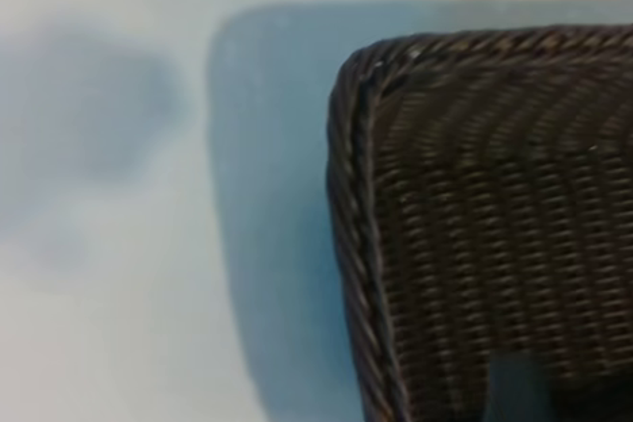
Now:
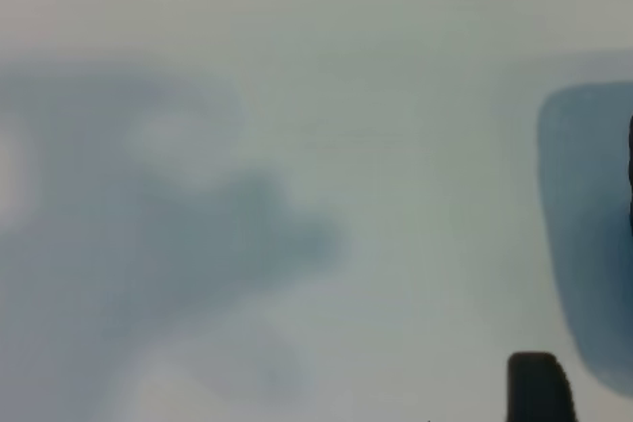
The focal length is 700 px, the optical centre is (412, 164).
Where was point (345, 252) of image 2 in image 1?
out of view
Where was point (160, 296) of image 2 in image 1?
out of view
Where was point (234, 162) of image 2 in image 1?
out of view
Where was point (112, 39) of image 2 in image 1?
out of view
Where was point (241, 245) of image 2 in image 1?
out of view
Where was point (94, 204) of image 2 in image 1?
out of view
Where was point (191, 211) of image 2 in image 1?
out of view
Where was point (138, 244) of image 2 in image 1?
out of view
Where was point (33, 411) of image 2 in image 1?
out of view
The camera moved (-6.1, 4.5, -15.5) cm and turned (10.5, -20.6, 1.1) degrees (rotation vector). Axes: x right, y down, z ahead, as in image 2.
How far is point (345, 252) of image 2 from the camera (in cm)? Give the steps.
Same point in image 1: out of view, so can't triangulate
Depth by eye ≈ 44.2 cm
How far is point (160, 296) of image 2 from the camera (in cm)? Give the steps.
Same point in image 1: out of view, so can't triangulate
Depth by eye ≈ 41.9 cm
